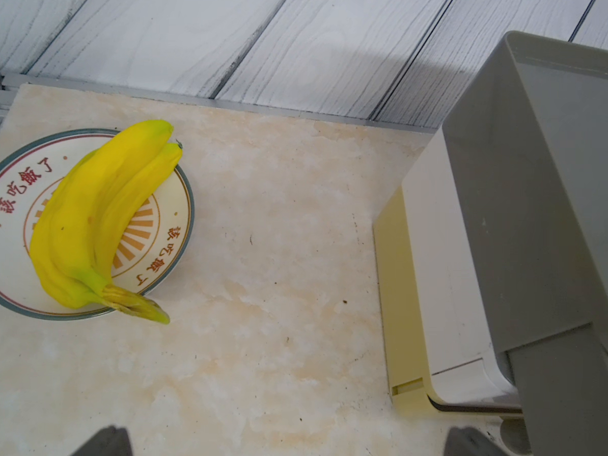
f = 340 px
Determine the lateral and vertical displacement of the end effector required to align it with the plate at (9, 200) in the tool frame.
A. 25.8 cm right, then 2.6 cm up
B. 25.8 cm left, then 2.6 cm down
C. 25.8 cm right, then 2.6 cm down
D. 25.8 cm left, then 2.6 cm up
B
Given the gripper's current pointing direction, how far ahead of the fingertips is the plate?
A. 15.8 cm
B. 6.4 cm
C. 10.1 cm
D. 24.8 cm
D
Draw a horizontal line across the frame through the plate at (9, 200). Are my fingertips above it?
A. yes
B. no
B
